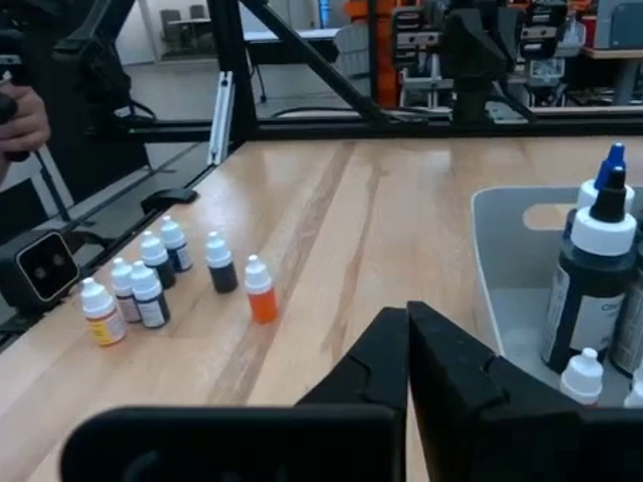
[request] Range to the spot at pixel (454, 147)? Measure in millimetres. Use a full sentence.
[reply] From the lens, the spot at pixel (454, 147) is about 605 millimetres away.
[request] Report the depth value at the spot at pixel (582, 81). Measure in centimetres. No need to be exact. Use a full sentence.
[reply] From the viewpoint of this photo, the spot at pixel (582, 81) is 194 centimetres away.
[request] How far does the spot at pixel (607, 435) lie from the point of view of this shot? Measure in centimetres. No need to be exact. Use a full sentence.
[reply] From the lens, the spot at pixel (607, 435) is about 3 centimetres away.
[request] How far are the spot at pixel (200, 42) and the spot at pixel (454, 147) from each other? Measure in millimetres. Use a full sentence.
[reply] In the real scene, the spot at pixel (200, 42) and the spot at pixel (454, 147) are separated by 4464 millimetres, point to point.
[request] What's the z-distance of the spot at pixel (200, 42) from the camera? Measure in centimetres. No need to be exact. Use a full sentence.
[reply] The range from the camera to the spot at pixel (200, 42) is 444 centimetres.
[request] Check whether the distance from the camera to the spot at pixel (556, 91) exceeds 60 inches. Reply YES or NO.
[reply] YES
